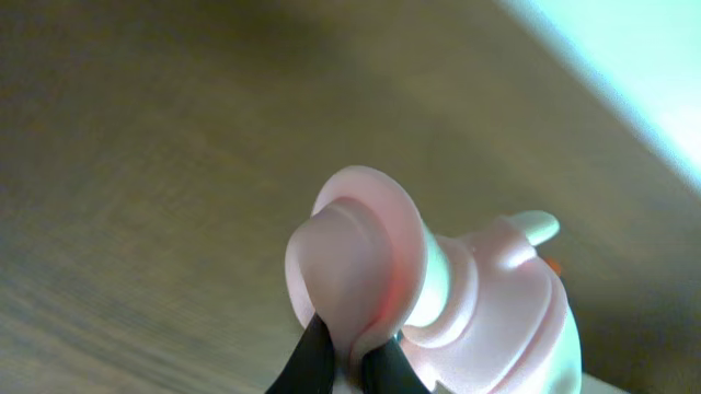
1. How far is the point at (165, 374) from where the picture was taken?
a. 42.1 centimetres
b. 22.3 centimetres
b
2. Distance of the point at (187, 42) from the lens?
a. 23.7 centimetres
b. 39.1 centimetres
a
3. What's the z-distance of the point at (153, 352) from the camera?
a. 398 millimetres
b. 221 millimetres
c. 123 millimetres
b
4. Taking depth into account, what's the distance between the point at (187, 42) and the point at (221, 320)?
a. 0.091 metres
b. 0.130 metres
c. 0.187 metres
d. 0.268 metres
c
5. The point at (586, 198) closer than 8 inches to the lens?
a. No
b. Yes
a
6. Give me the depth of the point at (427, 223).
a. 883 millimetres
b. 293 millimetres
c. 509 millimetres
b
